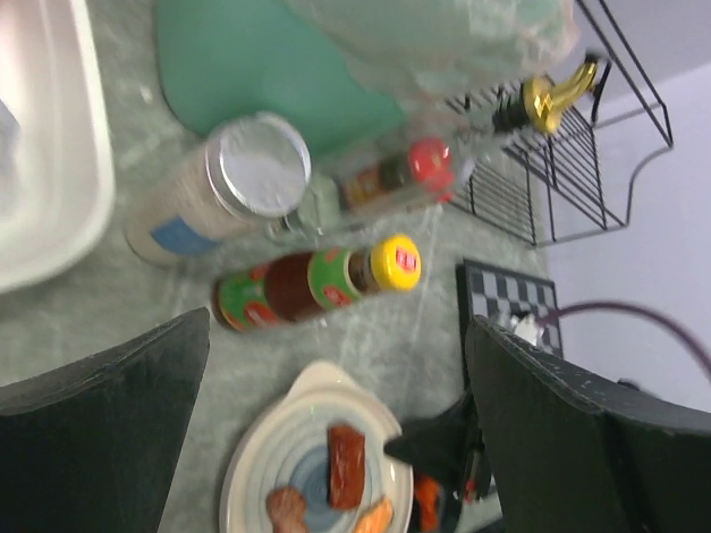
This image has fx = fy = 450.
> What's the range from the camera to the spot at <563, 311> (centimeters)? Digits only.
84.6
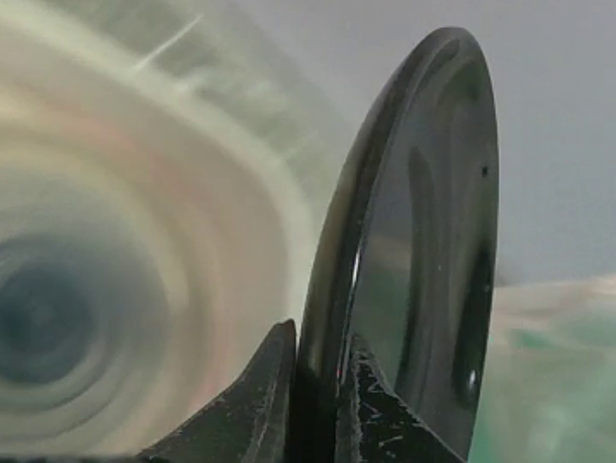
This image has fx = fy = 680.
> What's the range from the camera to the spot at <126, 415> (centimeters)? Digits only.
34.9
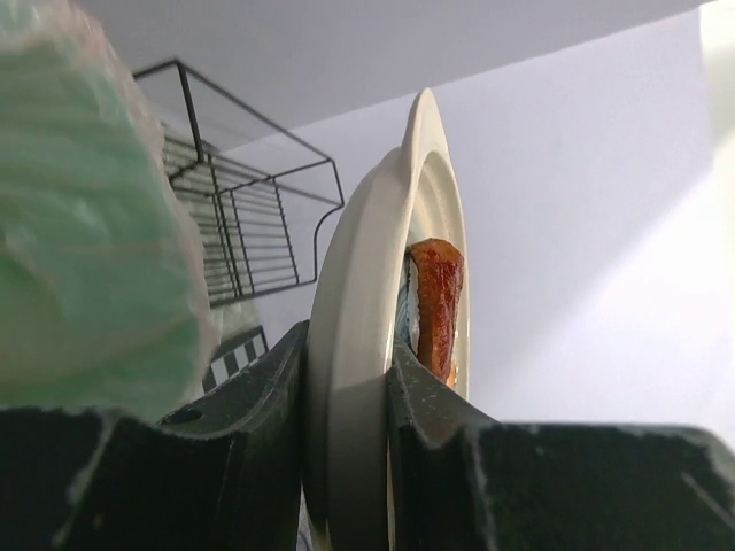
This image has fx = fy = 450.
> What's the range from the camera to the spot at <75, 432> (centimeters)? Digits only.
3.3
